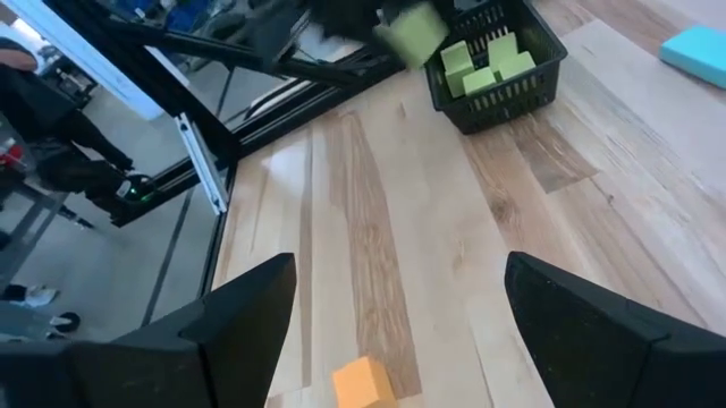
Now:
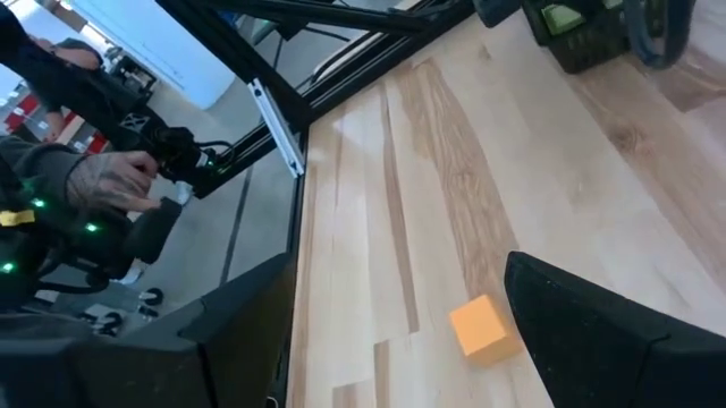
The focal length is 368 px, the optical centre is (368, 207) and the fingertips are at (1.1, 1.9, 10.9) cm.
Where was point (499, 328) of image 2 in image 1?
[373, 391]
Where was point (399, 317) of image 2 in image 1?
[295, 371]
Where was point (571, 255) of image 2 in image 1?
[447, 318]
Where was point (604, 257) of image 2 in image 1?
[472, 321]
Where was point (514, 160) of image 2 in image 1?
[413, 219]
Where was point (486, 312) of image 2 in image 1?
[364, 374]
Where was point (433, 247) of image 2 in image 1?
[334, 300]
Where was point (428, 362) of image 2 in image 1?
out of view
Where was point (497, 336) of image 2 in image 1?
[371, 399]
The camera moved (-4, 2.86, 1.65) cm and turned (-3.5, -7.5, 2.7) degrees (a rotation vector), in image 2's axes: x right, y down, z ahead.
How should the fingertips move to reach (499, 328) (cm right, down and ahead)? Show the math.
In image 1: (373, 391)
Lens distortion: small
Without the rotation = (373, 391) rotated by (3.5, 7.5, -2.7) degrees = (429, 364)
Parallax in x = 429 - 499 = -70 px
Pixels from centre = 429 - 368 = 61 px
Depth = (focal length · move right - pixels from centre · move ahead) / parallax = (368 · (-4) - 61 · 1.65) / (-70) = (-1472 - 100.65) / (-70) = -1572.65 / (-70) = 22.5 cm
Right of the camera = (x - centre x) · depth / focal length = (499 - 368) · 22.5 / 368 = 8.0 cm
Down from the camera = (y - centre y) · depth / focal length = (328 - 207) · 22.5 / 368 = 7.4 cm
Offset = (right, down, depth) - fingertips = (8.0, 7.4, 22.5) - (1.1, 1.9, 10.9) = (6.9, 5.5, 11.6) cm
Is that point where the fingertips would close? no
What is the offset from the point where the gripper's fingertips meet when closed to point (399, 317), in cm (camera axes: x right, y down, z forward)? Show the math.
In image 1: (295, 371)
Lens distortion: small
Without the rotation = (295, 371) rotated by (3.5, 7.5, -2.7) degrees = (352, 344)
Parallax in x = 352 - 399 = -47 px
Pixels from centre = 352 - 368 = -16 px
Depth = (focal length · move right - pixels from centre · move ahead) / parallax = (368 · (-4) - (-16) · 1.65) / (-47) = (-1472 - (-26.4)) / (-47) = -1445.6 / (-47) = 30.8 cm
Right of the camera = (x - centre x) · depth / focal length = (399 - 368) · 30.8 / 368 = 2.6 cm
Down from the camera = (y - centre y) · depth / focal length = (317 - 207) · 30.8 / 368 = 9.2 cm
Offset = (right, down, depth) - fingertips = (2.6, 9.2, 30.8) - (1.1, 1.9, 10.9) = (1.5, 7.3, 19.9) cm
Is that point where the fingertips would close? no
